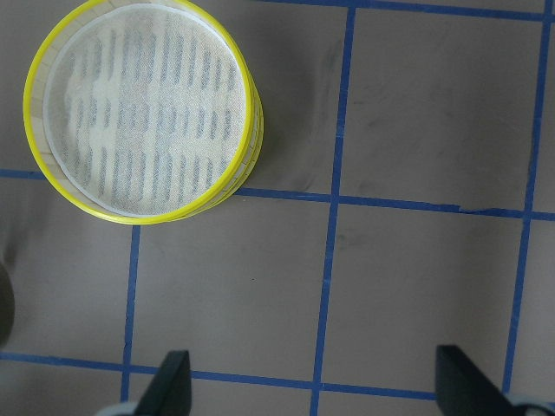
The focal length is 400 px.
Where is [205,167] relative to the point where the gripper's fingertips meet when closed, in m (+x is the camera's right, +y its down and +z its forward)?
(-0.090, -0.099, 0.251)

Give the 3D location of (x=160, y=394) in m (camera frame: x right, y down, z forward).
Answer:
(-0.035, 0.054, 0.114)

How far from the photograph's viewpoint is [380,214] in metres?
0.49

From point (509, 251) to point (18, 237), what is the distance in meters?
0.62

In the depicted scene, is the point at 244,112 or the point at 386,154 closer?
the point at 244,112

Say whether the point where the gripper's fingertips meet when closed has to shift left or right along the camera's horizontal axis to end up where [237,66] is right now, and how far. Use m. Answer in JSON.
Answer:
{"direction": "left", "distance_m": 0.053}

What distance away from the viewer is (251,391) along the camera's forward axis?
0.51m

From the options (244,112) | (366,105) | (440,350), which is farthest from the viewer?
(366,105)

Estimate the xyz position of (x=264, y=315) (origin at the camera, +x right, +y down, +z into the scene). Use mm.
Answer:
(-24, 139, 505)

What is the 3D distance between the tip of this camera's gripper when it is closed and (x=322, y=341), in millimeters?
365

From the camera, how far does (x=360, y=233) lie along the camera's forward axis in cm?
49.6

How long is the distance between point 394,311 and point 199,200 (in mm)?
284

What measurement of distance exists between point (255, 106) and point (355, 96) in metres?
0.16

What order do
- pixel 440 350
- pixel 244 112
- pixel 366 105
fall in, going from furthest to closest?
pixel 366 105 → pixel 244 112 → pixel 440 350

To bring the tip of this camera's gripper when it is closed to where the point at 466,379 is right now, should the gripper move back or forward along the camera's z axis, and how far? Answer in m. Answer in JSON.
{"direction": "back", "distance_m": 0.039}

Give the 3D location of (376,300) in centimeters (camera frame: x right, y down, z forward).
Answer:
(11.7, 11.8, 50.0)

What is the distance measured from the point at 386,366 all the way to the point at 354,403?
6.3 cm

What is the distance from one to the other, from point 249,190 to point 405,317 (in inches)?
9.89

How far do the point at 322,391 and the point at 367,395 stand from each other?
0.188 feet

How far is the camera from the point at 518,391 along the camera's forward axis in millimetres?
501

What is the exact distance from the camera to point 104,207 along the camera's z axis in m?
0.41

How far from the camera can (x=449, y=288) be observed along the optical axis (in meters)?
0.50

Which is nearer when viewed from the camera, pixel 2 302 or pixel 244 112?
pixel 244 112

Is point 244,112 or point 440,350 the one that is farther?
point 244,112

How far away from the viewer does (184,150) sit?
1.350 ft

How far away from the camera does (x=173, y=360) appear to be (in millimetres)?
134

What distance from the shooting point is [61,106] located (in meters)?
0.41
